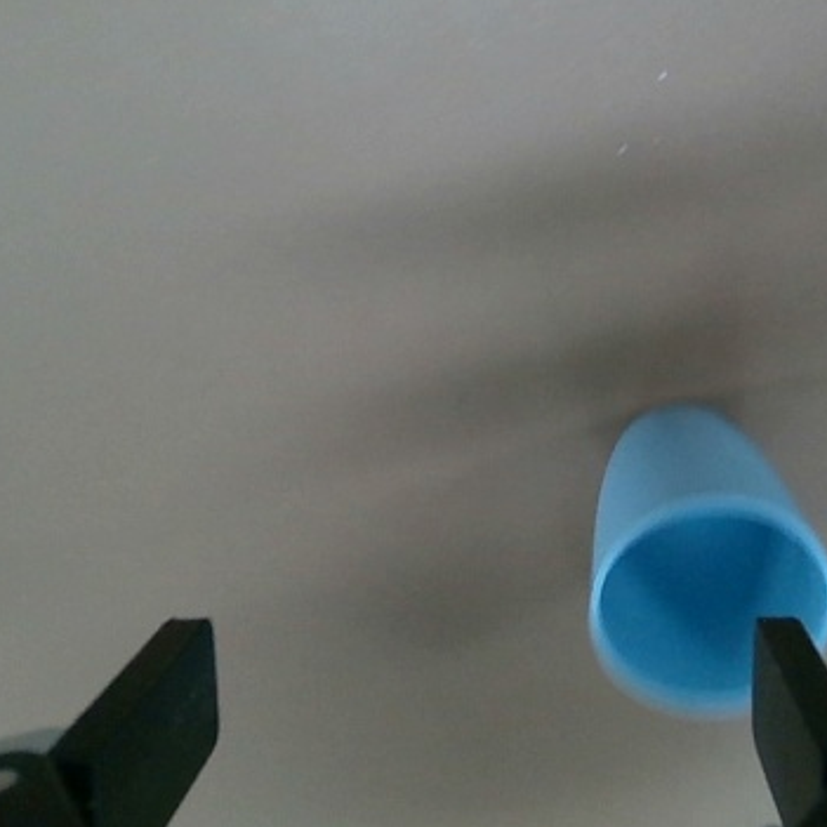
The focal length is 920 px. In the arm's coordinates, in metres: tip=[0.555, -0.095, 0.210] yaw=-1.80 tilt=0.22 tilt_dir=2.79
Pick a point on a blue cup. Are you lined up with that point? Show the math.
Blue cup: at (708, 547)
Spot straight below the gripper: (530, 289)
Gap right in the picture ≈ 0.071 m
Gap up in the picture ≈ -0.107 m
Picture right, in the arm's axes = (cos(yaw), sin(yaw)) = (cos(-1.80), sin(-1.80)) = (-0.227, -0.974)
Picture up, in the arm's axes = (-sin(yaw), cos(yaw)) = (0.974, -0.227)
Move = gap right × picture right + gap up × picture up = 0.071 × (-0.227, -0.974) + (-0.107) × (0.974, -0.227) = (-0.120, -0.045) m
Target = tip + move = (0.555, -0.095) + (-0.120, -0.045) = (0.435, -0.140) m
Distance to move = √((-0.120)² + (-0.045)²) = 0.128 m
Lined up (within 0.02 m)? 0.128 ≥ 0.02, so no
